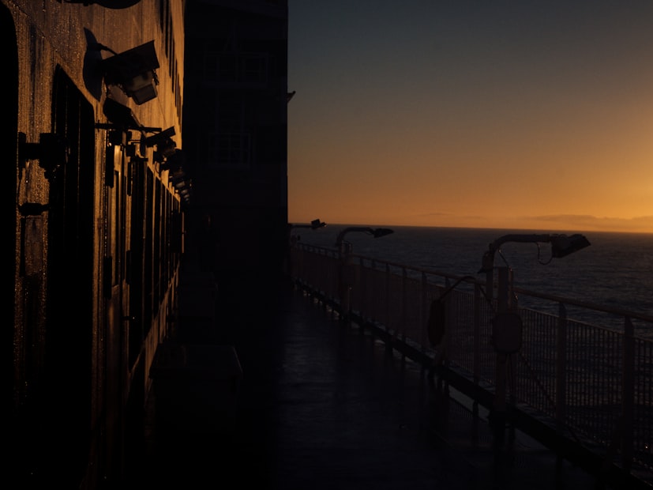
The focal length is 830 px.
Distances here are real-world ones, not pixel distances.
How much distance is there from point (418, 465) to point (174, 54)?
13.9m

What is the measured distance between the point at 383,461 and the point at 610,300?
2859 inches

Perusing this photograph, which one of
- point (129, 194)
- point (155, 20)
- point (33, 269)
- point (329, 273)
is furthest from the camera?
point (329, 273)

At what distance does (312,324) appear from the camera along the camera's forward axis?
16.4m

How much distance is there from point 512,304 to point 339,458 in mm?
2560

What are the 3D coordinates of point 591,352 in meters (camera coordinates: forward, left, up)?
(7.06, -2.26, -0.91)

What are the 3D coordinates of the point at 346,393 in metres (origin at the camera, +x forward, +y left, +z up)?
(9.69, -0.23, -1.73)

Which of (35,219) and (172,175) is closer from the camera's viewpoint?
(35,219)

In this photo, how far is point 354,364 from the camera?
1172 cm

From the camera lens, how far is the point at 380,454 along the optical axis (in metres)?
7.15

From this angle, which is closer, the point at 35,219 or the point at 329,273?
the point at 35,219

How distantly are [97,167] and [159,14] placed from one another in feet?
25.4

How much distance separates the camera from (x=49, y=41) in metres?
3.02

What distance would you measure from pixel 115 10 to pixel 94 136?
46.9 inches

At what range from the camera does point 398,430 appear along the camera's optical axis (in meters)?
8.01

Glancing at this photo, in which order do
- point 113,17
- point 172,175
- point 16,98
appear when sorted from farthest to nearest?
1. point 172,175
2. point 113,17
3. point 16,98

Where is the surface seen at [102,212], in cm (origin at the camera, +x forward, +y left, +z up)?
(486, 131, 19)

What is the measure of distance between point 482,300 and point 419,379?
178 cm

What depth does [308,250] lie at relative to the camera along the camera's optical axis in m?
24.3

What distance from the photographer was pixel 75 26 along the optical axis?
3.67 m

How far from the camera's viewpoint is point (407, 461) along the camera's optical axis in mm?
6961

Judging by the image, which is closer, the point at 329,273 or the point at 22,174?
the point at 22,174

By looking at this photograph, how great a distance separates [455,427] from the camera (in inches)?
323
